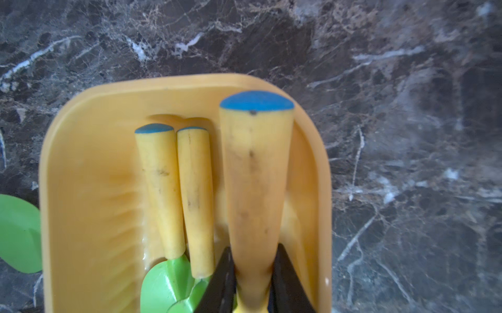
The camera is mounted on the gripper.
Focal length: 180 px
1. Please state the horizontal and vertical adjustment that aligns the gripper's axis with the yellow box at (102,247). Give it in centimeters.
Left by 11.0cm and down by 2.6cm.
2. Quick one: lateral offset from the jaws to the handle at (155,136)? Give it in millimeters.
Left by 64mm.
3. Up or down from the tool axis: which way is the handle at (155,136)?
Up.
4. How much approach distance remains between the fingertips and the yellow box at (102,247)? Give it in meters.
0.025m.
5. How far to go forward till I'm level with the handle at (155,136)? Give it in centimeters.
5.0cm.
